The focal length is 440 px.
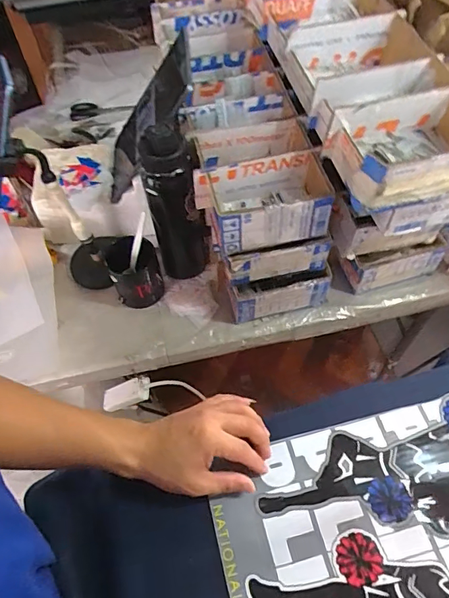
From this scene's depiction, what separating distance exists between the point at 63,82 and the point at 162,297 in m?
0.89

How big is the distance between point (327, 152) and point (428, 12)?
0.28 metres

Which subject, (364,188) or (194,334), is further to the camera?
(194,334)

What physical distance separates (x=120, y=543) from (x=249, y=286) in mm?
418

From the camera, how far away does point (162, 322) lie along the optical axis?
2.432 feet

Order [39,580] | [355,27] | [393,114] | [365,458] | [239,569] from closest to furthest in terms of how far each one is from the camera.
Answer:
[39,580]
[239,569]
[365,458]
[393,114]
[355,27]

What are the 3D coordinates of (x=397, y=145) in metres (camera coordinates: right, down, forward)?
(0.225, -0.200, 0.571)

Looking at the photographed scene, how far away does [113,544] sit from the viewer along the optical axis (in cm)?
43.3

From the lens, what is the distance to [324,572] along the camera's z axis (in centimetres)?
41.9

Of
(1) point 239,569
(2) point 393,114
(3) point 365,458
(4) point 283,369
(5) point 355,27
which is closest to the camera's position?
(1) point 239,569

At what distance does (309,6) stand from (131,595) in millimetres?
861

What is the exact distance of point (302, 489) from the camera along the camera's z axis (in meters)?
0.46

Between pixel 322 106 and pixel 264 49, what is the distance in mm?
256

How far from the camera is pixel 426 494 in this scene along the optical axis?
455 mm

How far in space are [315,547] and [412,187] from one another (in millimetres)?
407

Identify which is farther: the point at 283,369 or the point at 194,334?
the point at 283,369

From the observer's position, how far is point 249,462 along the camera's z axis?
44.7 centimetres

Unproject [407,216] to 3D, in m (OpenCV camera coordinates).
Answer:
(0.250, -0.113, 0.598)

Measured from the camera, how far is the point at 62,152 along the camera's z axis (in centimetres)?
80.1

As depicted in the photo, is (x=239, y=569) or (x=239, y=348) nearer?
(x=239, y=569)

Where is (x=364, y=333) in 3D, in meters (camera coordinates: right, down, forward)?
(0.458, 0.112, 1.426)

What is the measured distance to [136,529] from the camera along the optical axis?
0.44m

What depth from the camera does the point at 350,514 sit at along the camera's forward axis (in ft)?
1.46
